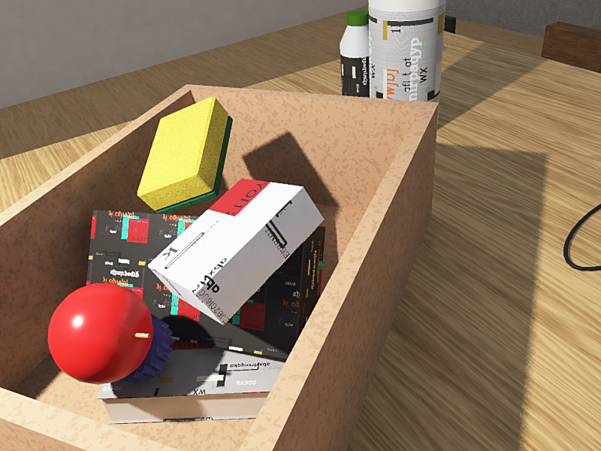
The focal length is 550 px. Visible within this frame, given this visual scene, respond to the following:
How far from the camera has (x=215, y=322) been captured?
38.0 centimetres

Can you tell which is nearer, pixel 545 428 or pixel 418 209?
pixel 545 428

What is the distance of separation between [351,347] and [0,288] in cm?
24.9

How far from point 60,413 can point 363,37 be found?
2.017 ft

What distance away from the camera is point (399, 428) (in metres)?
0.358

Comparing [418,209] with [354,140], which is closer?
[418,209]

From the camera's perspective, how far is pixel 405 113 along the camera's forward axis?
1.595 ft

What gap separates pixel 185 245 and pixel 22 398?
0.442ft

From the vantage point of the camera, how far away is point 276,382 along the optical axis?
0.808 ft

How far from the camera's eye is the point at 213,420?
37.1cm

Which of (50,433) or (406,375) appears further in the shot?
(406,375)

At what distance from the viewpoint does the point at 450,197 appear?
1.889ft

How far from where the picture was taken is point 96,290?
32.9cm

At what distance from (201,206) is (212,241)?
0.264m

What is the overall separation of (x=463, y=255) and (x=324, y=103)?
18.8 centimetres

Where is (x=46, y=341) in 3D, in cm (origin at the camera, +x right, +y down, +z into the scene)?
(-19.9, 9.1, 43.0)

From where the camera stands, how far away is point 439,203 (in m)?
0.568

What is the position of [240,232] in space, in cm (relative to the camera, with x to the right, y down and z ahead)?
(-3.6, 0.4, 32.9)

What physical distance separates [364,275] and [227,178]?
0.321m

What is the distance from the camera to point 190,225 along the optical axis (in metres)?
0.377

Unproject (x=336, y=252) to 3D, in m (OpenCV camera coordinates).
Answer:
(0.034, 0.025, 0.510)

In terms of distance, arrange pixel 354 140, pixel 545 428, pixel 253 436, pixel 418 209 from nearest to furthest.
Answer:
1. pixel 253 436
2. pixel 545 428
3. pixel 418 209
4. pixel 354 140

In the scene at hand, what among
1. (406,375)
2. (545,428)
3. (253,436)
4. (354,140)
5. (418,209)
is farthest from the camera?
(354,140)
